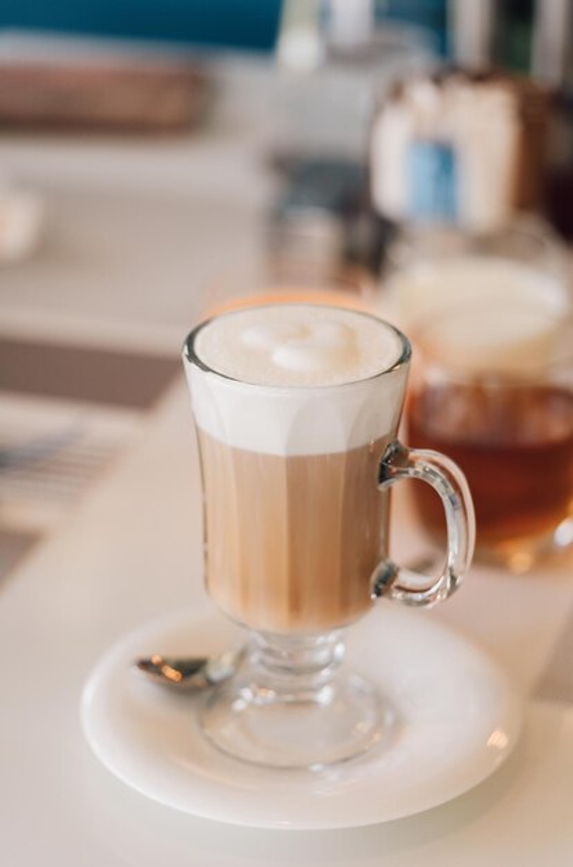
### Let me know the length of the glass coffee mug.
About 156 mm.

### How far should the jaws open to grab the glass coffee mug?
About 90 mm.

### Compute the real length of the glass handle.
About 52 mm.

### Give an estimate of the overall length of the frothy foam top located at (298, 345).
About 69 mm.

### From this vantage point, how far off is the glass coffee mug?
About 690 mm.

